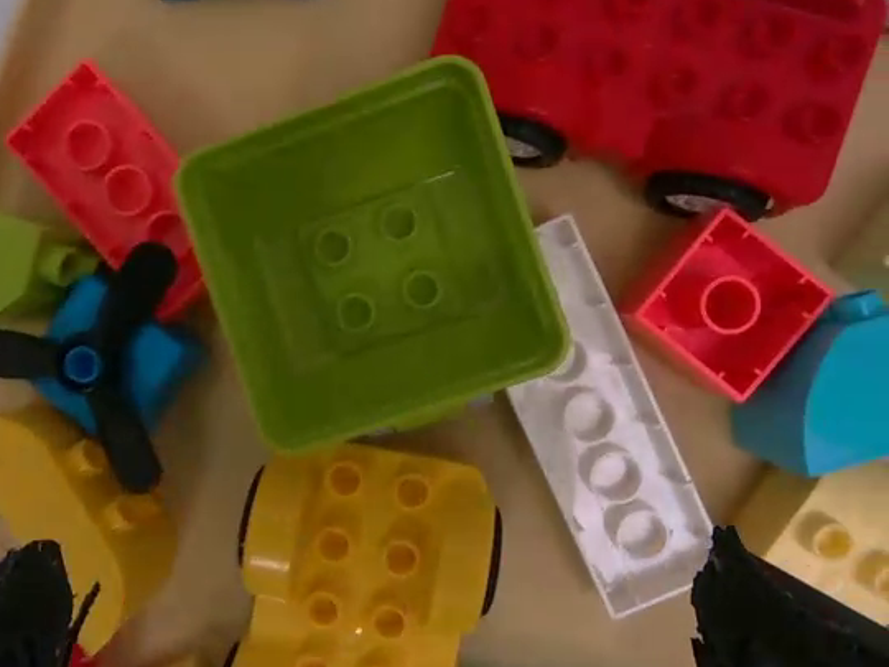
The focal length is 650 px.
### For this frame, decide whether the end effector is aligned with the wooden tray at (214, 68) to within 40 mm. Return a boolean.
False

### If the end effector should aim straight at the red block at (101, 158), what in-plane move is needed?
Move the gripper 73 mm to the left and 43 mm up.

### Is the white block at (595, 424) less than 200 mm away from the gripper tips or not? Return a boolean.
True

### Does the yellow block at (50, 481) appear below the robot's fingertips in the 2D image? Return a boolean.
False.

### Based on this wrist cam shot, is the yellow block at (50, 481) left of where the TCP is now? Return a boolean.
True

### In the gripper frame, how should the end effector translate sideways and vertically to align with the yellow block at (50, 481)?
The sideways and vertical offset from the gripper's axis to the yellow block at (50, 481) is 79 mm to the left and 24 mm down.

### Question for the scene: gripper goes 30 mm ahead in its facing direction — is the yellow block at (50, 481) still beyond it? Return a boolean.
True

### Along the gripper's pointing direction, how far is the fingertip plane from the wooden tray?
123 mm ahead.

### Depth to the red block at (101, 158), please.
Around 168 mm.

